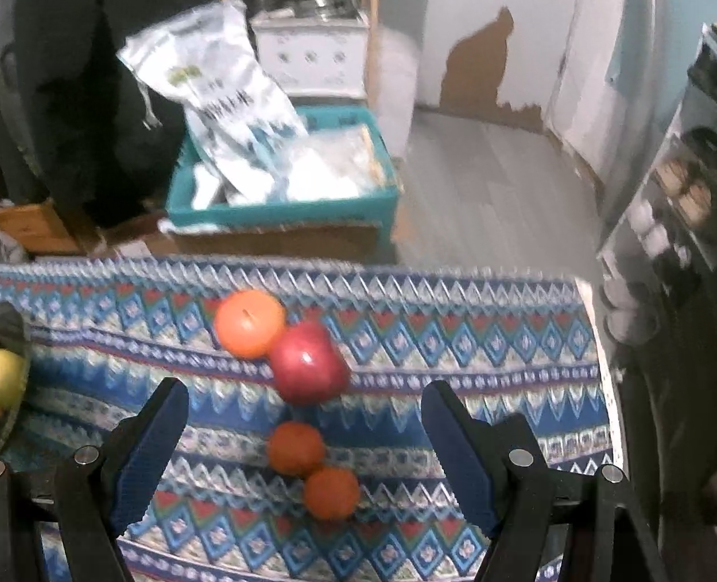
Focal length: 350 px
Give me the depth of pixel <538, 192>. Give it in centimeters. 118.0 cm.
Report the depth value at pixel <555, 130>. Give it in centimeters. 142.3 cm.
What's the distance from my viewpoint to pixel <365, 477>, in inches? 11.1 in.
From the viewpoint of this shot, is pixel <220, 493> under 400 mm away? Yes.
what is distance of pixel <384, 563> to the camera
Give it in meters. 0.228 m.
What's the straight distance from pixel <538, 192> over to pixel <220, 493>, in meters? 1.341 m.
